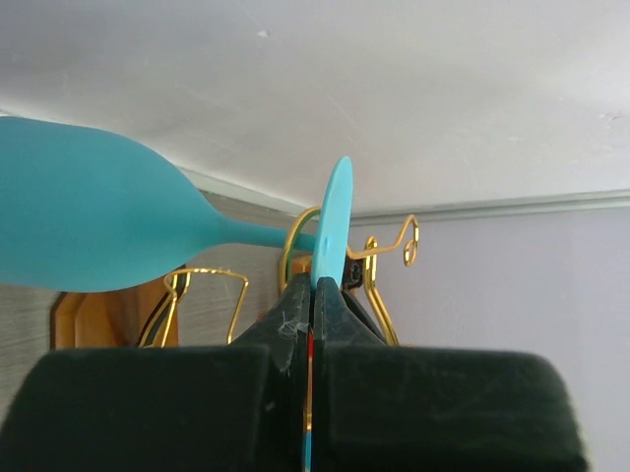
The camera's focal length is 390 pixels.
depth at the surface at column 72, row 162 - 14.7 centimeters
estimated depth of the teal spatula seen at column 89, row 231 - 14.3 centimeters
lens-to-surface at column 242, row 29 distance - 22.1 centimeters
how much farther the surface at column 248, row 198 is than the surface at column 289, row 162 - 11.6 centimeters
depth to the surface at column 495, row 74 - 28.0 centimeters
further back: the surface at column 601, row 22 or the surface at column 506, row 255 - the surface at column 506, row 255
